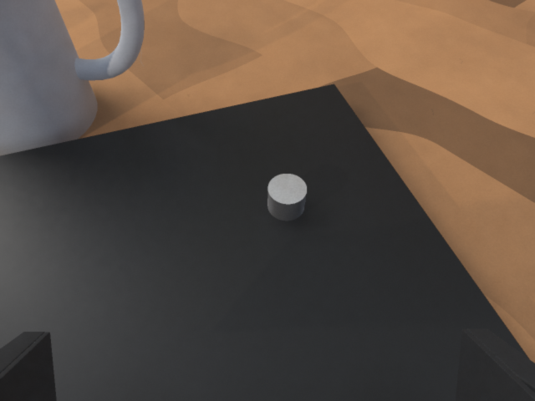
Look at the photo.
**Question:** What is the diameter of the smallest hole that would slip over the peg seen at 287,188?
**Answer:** 1.5 centimeters

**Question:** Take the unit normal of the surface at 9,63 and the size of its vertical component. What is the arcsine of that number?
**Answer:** 0 deg

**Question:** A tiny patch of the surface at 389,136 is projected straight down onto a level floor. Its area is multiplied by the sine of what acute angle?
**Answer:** 90 deg

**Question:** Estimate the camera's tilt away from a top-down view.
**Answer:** 37 deg

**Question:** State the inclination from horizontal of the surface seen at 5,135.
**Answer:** 90 deg

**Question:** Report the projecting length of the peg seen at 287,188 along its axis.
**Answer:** 1.1 centimeters

